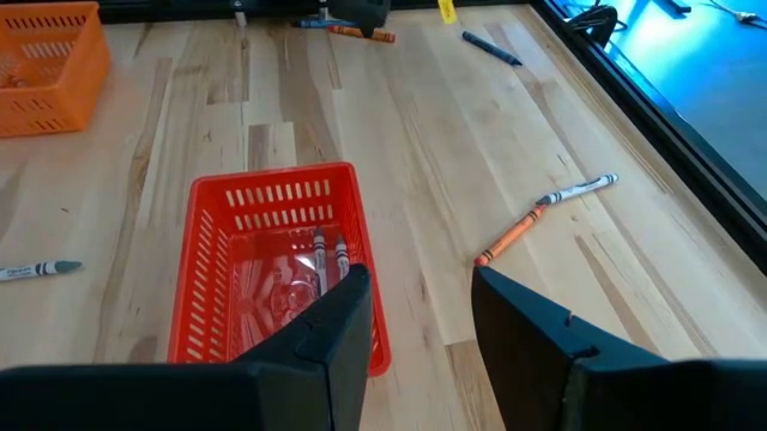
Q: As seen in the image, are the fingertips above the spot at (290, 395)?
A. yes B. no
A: A.
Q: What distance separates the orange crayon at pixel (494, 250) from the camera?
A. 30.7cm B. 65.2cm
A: A.
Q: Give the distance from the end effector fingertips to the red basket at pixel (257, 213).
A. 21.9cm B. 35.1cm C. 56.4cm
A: A.
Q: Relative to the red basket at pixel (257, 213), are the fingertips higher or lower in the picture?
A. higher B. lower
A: B.
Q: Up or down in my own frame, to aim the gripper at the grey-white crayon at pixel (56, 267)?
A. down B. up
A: A.
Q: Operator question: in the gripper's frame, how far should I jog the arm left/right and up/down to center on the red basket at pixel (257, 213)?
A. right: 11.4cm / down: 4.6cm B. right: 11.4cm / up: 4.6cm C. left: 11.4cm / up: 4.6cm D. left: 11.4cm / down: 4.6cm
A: D.
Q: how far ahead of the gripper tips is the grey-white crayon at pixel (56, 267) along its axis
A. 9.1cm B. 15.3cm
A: B.
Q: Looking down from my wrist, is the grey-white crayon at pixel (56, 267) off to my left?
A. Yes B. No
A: A.
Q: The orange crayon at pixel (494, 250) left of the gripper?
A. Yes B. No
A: B.
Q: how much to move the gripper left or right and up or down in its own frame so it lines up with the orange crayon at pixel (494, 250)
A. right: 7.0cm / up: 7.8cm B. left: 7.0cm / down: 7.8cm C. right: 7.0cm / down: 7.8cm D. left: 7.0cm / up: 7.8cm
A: C.
